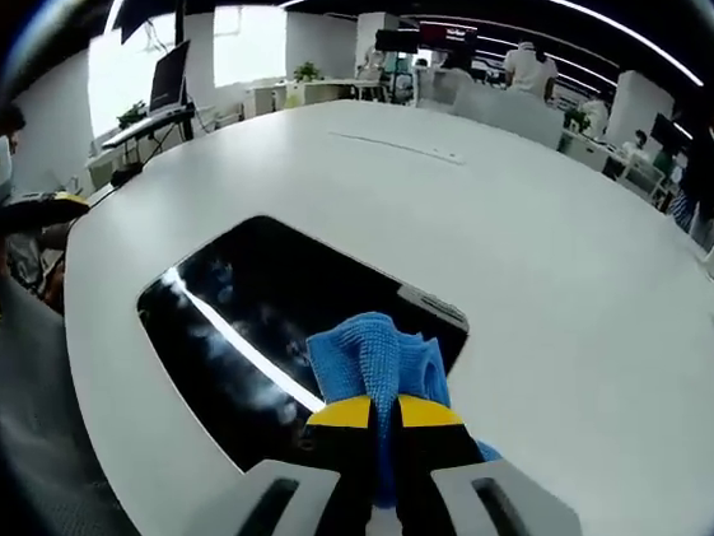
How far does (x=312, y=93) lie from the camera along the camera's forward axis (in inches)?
121.15

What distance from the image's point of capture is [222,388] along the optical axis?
12.6 centimetres

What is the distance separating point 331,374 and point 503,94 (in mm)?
1106

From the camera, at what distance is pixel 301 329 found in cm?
15.9

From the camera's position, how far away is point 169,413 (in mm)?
113

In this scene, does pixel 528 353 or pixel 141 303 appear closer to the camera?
pixel 528 353

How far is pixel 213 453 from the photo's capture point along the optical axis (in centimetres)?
10.0

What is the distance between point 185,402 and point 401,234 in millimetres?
216

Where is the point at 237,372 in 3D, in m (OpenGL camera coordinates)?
(-0.069, -0.059, -0.135)

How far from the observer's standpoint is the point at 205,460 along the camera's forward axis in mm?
96

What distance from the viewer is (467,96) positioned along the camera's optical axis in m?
0.829

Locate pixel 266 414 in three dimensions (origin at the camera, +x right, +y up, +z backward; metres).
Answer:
(-0.047, -0.074, -0.117)

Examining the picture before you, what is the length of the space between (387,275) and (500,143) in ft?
2.075

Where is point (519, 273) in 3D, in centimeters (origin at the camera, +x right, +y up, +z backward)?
(14.1, -0.3, -20.3)

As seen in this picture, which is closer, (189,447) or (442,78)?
(189,447)

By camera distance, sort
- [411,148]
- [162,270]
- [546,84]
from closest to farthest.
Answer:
1. [162,270]
2. [411,148]
3. [546,84]

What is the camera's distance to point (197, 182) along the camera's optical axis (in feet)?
1.182

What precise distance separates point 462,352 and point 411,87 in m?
4.168

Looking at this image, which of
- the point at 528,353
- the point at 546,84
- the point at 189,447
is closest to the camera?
the point at 189,447

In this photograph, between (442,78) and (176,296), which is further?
(442,78)

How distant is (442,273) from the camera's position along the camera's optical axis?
0.203 meters

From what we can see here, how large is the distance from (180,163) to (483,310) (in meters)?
0.619

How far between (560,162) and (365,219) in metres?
0.692
